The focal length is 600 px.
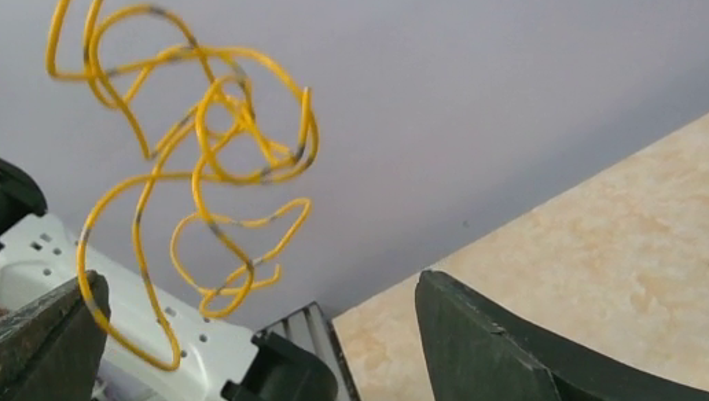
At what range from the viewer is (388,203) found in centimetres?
73.3

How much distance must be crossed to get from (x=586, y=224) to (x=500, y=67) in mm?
202

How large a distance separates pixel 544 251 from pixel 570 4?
0.948 feet

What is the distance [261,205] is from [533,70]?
35.5 cm

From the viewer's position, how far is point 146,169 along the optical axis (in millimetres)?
659

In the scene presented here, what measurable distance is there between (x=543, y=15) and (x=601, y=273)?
0.307m

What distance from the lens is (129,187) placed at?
0.659 meters

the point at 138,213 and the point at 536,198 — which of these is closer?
the point at 138,213

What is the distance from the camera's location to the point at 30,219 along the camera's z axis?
0.401 metres

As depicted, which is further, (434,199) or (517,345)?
(434,199)

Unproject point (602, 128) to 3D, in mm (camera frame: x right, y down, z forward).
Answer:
(298, -88, 761)

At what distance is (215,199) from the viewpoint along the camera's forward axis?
27.15 inches

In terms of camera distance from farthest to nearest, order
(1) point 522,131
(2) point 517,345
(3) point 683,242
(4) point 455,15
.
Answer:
(1) point 522,131, (4) point 455,15, (3) point 683,242, (2) point 517,345

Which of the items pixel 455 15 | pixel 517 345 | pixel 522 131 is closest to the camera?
pixel 517 345

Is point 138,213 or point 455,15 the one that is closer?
point 138,213

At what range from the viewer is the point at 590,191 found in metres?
0.699

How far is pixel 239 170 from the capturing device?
68.3 cm

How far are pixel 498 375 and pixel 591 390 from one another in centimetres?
2.5

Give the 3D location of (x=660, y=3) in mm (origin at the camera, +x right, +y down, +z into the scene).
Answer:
(350, -228, 730)

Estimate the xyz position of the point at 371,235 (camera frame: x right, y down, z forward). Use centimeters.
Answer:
(1.8, 4.3, 74.1)

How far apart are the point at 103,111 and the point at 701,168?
0.631 m

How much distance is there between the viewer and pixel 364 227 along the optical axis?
2.413 ft

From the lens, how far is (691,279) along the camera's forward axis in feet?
1.711
